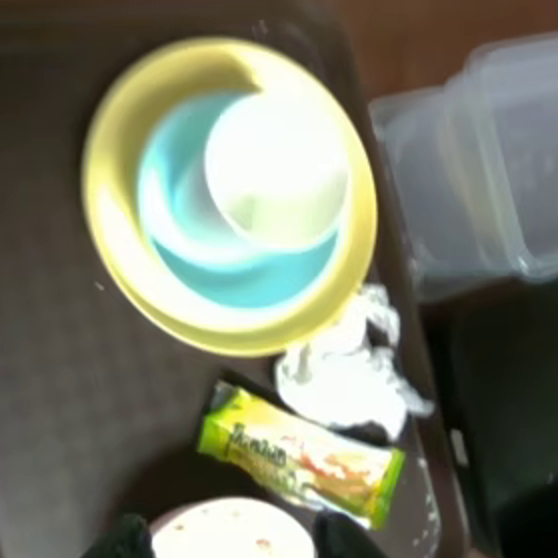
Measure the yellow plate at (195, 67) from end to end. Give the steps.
True size: about 18.4 cm
Opposite edges: (229, 39), (229, 355)
Size in pixels = 355 - 39 = 316 px
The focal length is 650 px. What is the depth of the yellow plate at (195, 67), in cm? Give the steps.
Distance from the camera = focal length * true size / size in pixels = 650 * 18.4 / 316 = 37.8 cm
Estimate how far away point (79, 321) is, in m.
0.355
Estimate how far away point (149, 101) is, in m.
0.366
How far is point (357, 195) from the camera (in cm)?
41.0
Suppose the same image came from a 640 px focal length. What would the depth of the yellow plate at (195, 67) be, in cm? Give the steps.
Distance from the camera = focal length * true size / size in pixels = 640 * 18.4 / 316 = 37.3 cm
